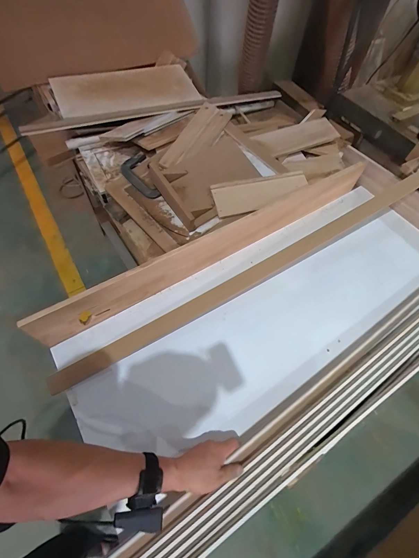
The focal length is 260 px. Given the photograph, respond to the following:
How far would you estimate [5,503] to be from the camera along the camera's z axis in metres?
0.316

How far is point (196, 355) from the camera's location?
26.01 inches

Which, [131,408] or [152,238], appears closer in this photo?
[131,408]

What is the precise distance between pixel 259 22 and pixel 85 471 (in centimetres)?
168.3

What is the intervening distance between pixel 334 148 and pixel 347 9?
48.8 centimetres

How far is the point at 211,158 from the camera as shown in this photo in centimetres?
95.2

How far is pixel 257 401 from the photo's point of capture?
24.44 inches

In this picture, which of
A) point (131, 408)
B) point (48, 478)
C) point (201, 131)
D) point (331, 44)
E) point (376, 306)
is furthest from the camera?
point (331, 44)

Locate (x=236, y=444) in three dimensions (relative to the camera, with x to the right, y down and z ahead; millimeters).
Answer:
(54, 332, 523)

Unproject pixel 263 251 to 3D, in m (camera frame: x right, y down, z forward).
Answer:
(0.173, -0.089, 0.842)

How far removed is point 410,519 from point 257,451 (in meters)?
1.027

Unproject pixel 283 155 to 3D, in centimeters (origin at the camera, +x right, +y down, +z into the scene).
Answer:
(29.0, -48.3, 101.7)

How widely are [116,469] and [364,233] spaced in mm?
953

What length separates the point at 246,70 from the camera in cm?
135.1

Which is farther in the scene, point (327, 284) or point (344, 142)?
point (344, 142)

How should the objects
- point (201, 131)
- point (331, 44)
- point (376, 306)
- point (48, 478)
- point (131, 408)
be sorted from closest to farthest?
point (48, 478)
point (131, 408)
point (376, 306)
point (201, 131)
point (331, 44)

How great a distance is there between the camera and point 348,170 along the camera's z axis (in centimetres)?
86.3

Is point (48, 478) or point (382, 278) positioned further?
point (382, 278)

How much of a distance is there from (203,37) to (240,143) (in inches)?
65.48

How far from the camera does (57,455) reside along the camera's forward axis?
0.359 meters

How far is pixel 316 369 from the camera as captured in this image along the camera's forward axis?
66.8cm

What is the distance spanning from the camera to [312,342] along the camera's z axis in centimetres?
71.2

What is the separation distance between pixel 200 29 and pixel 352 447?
9.590ft
